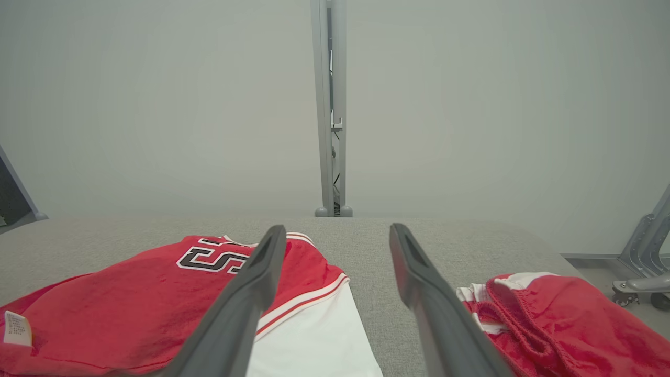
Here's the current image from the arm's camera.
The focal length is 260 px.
Input: For this image, determine the depth of pixel column 527, row 56. Roughly is fine. Use a full sentence.
Output: The distance from the camera to pixel column 527, row 56 is 587 mm.
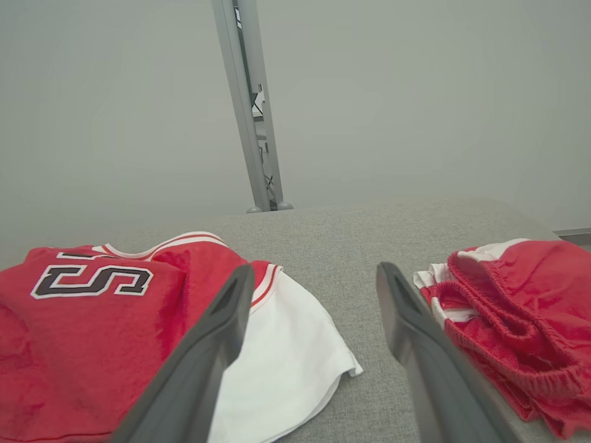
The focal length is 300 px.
Input: For this image, determine the depth of pixel column 582, row 410. Roughly is fine. Use a full sentence.
Output: The distance from the camera to pixel column 582, row 410 is 145 mm.
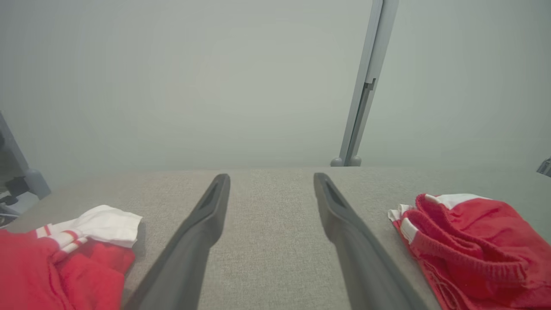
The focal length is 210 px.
Input: For this image, determine the depth of pixel column 73, row 249. Roughly is fine. Use a full sentence.
Output: The distance from the camera to pixel column 73, row 249 is 165 mm.
